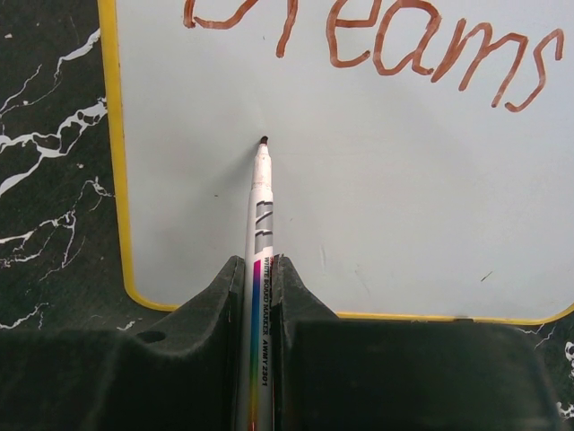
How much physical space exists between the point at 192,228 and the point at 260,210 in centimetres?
8.1

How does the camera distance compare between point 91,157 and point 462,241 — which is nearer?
point 462,241

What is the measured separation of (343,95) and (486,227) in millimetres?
135

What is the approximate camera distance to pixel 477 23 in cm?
16.0

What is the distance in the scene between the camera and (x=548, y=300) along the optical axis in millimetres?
306

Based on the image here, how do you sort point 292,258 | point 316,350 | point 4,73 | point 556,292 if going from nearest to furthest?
point 316,350 → point 292,258 → point 4,73 → point 556,292

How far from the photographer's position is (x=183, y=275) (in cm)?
24.3

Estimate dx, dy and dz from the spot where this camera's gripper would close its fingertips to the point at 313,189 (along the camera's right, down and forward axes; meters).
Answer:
(0.025, -0.033, 0.059)

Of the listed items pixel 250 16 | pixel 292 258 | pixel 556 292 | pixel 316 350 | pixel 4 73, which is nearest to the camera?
pixel 316 350

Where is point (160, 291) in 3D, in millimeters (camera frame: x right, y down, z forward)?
(-83, 49, 250)

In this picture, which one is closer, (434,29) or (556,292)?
(434,29)

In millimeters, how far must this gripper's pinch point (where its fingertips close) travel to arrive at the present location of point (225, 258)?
92

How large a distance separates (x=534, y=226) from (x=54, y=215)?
0.325 m

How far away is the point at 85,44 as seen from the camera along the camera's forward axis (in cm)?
29.8

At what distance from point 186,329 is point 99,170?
246mm

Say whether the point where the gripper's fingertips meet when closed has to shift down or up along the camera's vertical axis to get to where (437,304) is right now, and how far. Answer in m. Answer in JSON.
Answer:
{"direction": "down", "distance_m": 0.048}

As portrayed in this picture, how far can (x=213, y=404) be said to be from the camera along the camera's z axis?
67mm

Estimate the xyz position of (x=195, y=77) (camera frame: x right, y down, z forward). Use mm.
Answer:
(-38, -57, 161)

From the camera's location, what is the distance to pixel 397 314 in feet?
0.978

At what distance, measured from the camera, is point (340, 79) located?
0.553 feet

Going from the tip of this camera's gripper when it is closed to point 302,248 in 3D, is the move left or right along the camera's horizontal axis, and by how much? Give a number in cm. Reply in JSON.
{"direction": "right", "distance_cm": 2.0}

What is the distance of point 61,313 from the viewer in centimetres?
26.5

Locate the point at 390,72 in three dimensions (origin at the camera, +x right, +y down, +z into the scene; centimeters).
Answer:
(4.5, -6.2, 16.9)

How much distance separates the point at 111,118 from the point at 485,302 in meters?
0.285

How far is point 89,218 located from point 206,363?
25.6 cm

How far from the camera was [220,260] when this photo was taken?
23.7 cm

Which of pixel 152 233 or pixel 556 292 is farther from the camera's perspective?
pixel 556 292
